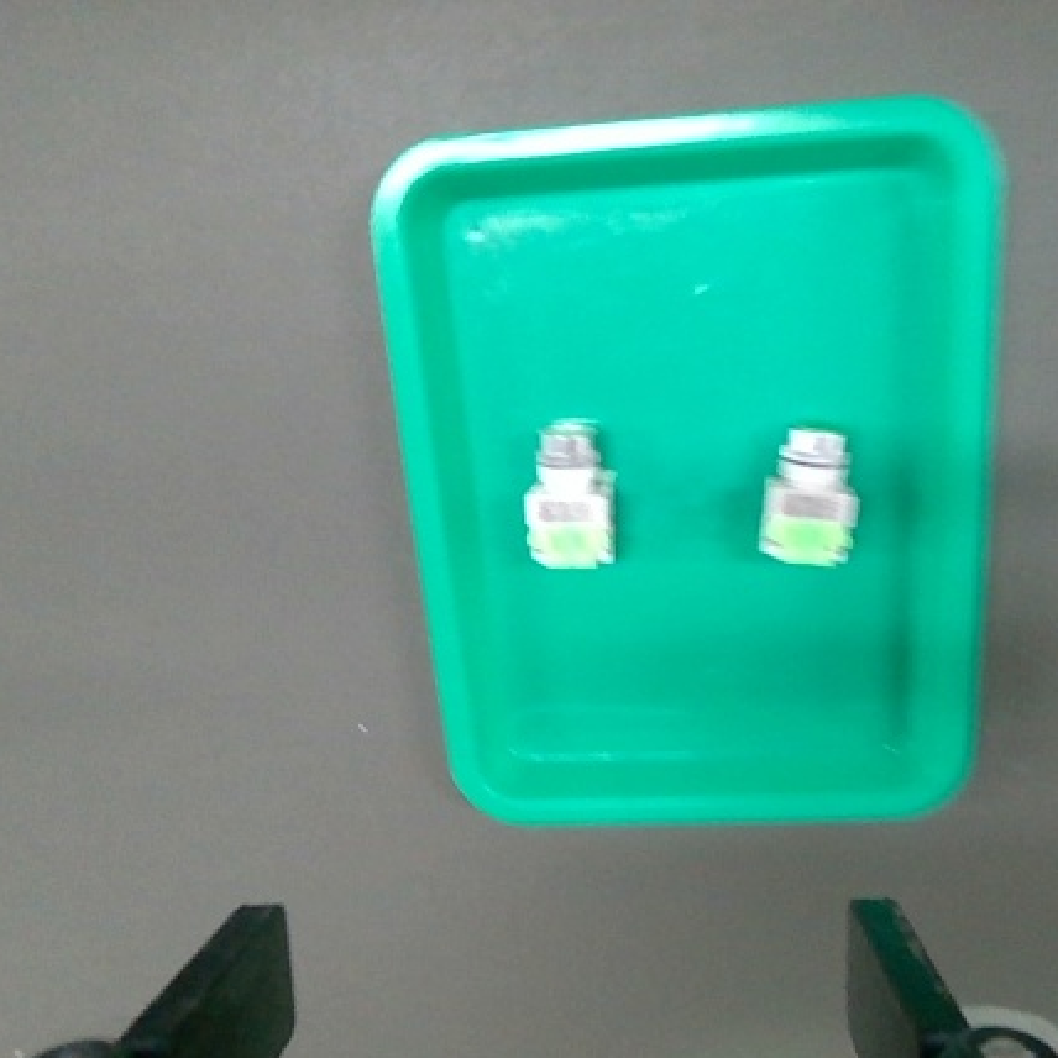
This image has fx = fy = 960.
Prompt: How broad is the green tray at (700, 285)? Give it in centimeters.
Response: 26.3 cm

